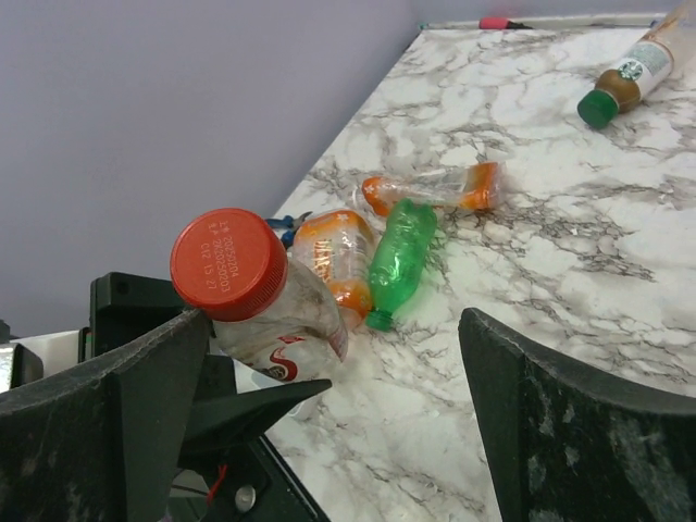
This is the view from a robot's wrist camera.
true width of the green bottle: 5.8 cm
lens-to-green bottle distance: 49.8 cm
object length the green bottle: 15.5 cm
